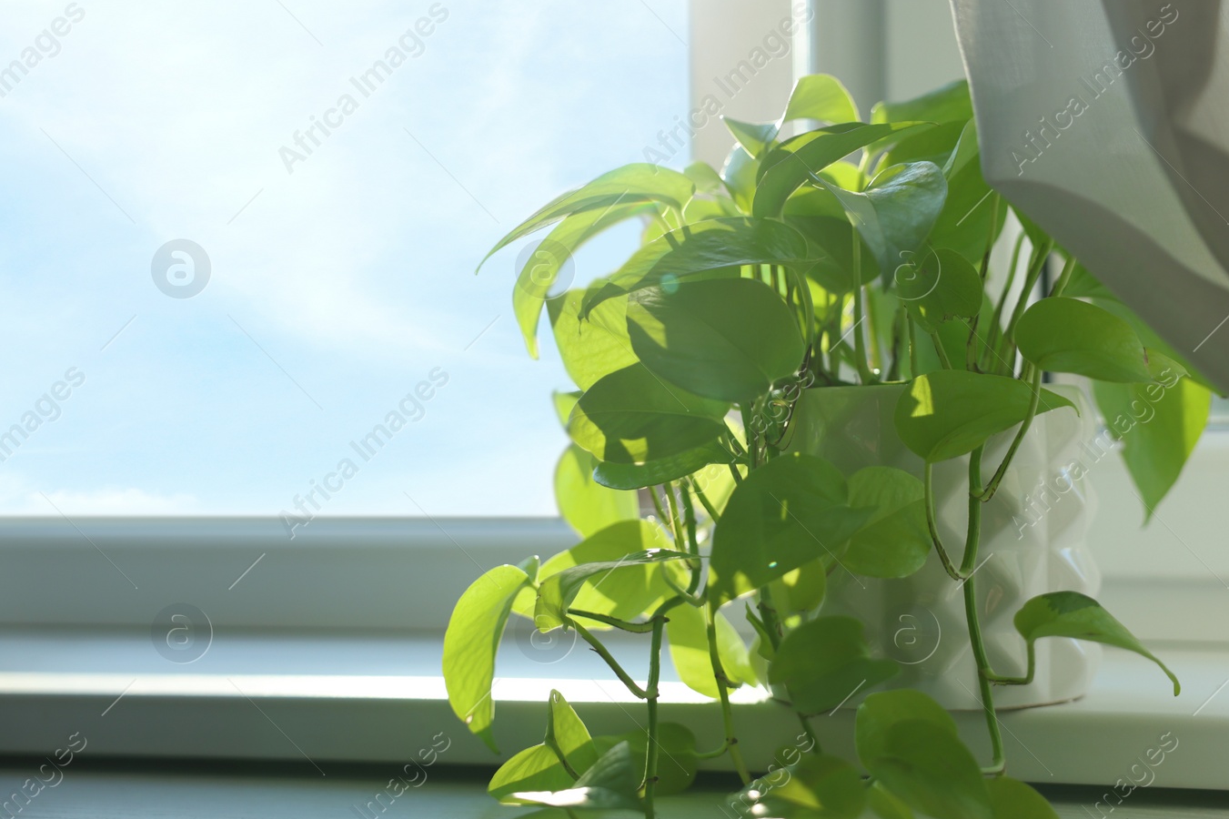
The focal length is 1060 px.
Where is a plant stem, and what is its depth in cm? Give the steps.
Location: (977, 623)
Edge pixels: (972, 454), (992, 774)
Size in the image = √((992 − 972)² + (774 − 454)²) = 321 px
Physical size ≈ 12.1 cm
Depth = focal length × physical size ÷ size in the image = 1060 × 12.1 ÷ 321 = 40.0 cm
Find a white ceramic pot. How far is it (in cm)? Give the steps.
Location: (1006, 548)
Edge pixels: (878, 388), (1055, 702)
Size in the image = √((1055 − 878)² + (702 − 388)²) = 360 px
Physical size ≈ 16.0 cm
Depth = focal length × physical size ÷ size in the image = 1060 × 16.0 ÷ 360 = 47.1 cm
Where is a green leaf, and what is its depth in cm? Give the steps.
Location: (609, 197)
Edge pixels: (485, 255), (686, 176)
Size in the image = √((686 − 485)² + (255 − 176)²) = 216 px
Physical size ≈ 9.2 cm
Depth = focal length × physical size ÷ size in the image = 1060 × 9.2 ÷ 216 = 45.1 cm
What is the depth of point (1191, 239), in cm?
39.0
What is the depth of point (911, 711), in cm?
36.7
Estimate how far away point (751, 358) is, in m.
0.385
